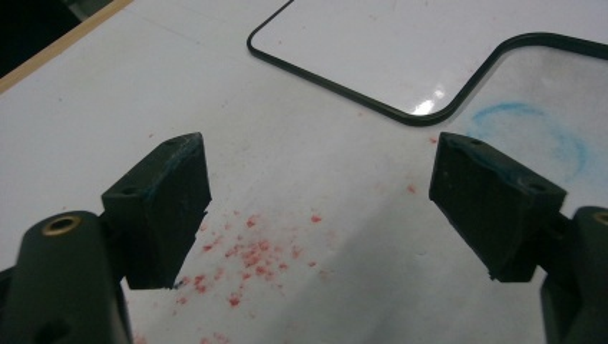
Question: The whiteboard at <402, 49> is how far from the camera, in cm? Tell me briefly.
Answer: Around 18.7 cm.

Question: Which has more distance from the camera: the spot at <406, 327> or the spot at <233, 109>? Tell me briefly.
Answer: The spot at <233, 109>, it's more distant.

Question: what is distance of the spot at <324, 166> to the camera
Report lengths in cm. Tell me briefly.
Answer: The depth is 16.1 cm.

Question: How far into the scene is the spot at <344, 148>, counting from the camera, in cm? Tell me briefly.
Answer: About 16.4 cm.

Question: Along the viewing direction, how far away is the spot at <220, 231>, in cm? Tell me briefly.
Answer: That's 15.6 cm.

